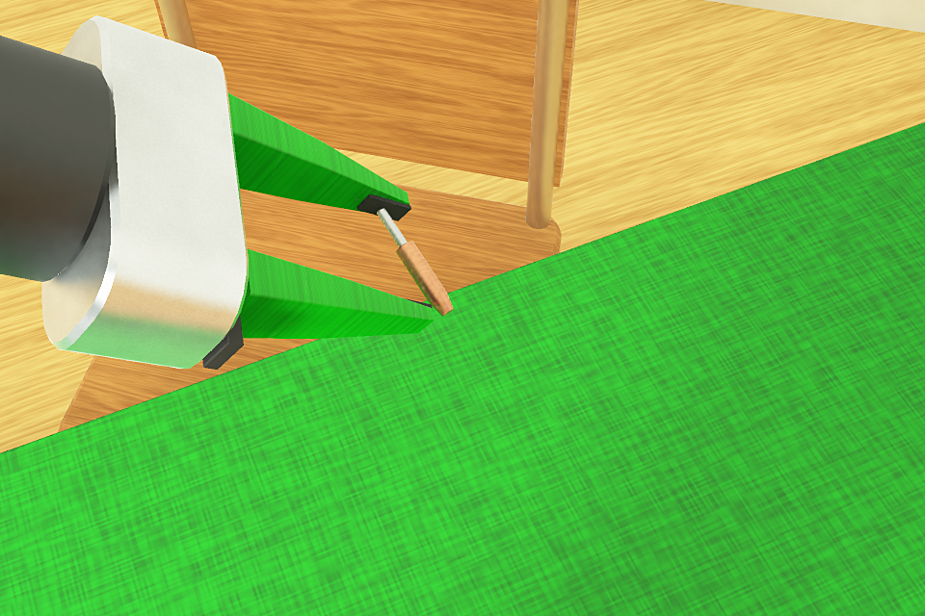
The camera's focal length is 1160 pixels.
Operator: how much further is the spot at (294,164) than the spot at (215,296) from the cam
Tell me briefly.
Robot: Around 0.075 m deeper.
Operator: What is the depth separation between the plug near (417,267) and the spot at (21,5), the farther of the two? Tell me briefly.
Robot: Looks like 1.736 m.
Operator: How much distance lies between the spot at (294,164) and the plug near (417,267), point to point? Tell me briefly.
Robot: Close to 0.064 m.
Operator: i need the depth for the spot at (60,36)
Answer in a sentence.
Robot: It's roughly 2.147 m from the lens.
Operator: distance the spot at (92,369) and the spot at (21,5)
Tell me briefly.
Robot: Close to 1.288 m.
